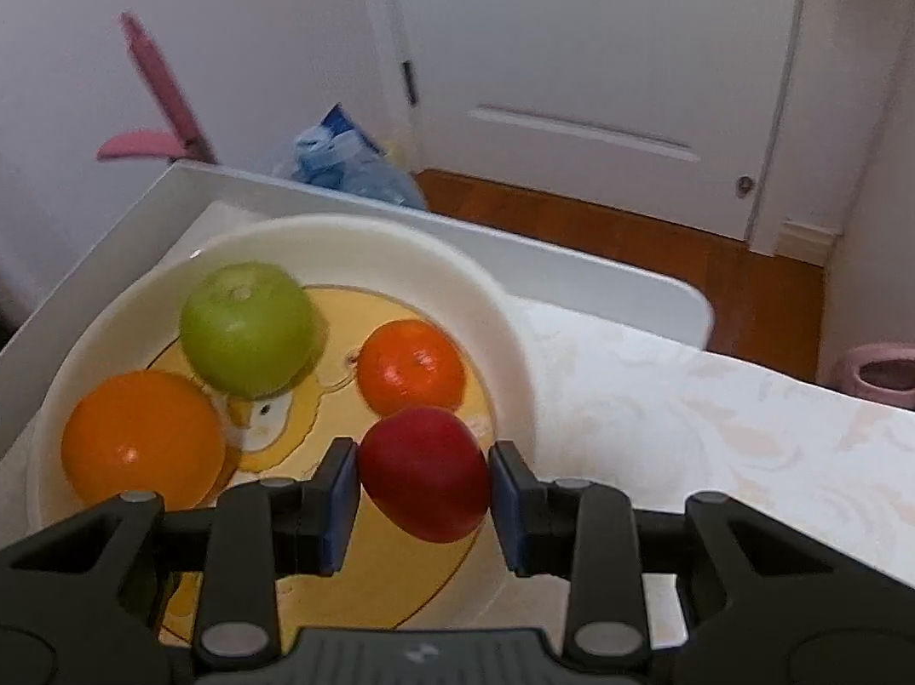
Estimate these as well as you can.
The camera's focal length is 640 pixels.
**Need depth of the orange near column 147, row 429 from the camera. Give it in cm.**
19.9

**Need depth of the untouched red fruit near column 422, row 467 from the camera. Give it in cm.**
13.2

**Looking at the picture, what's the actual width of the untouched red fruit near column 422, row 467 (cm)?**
2.6

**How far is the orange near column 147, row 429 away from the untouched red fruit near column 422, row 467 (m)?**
0.114

